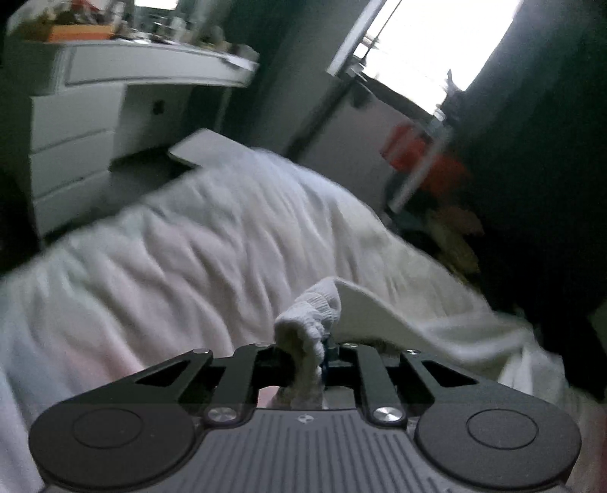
<question>is the wrinkled white duvet at pixel column 213, row 242 behind the surface at column 508, row 145 depth-wise
True or false?</question>
<answer>False.</answer>
<question>I need to know: is the surface at column 463, row 309 nearer the camera than the surface at column 106, row 328 is? True or false?</question>
<answer>False.</answer>
<question>Please estimate how far the wrinkled white duvet at pixel column 213, row 242 lies from the surface at column 106, row 328. I need it in m.</question>
<answer>Approx. 0.161 m.</answer>
<question>As seen in the photo, which lies farther from the camera: the surface at column 189, row 474 or the surface at column 132, row 131?</question>
<answer>The surface at column 132, row 131.</answer>
<question>Could you figure out which of the surface at column 180, row 310 and the surface at column 546, row 212 is farther away?</question>
<answer>The surface at column 546, row 212.</answer>
<question>How far is the surface at column 463, row 309 from the surface at column 508, row 145 (m)?</question>
<answer>Approx. 1.238 m.</answer>
